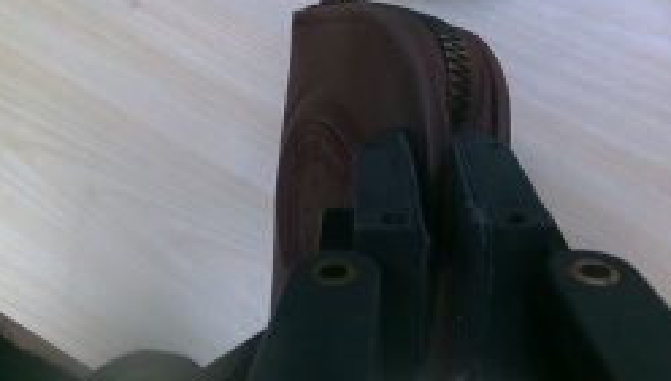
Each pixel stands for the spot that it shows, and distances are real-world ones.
pixel (x=366, y=282) to pixel (x=550, y=1) dist	0.174 metres.
depth separation pixel (x=296, y=279) to pixel (x=607, y=247)	0.145 metres.
pixel (x=231, y=325) distance from pixel (x=28, y=144)	0.116 metres.
which farther pixel (x=550, y=1) or pixel (x=201, y=306)	Pixel (x=201, y=306).
pixel (x=28, y=144) depth (from camera)	0.257 metres.
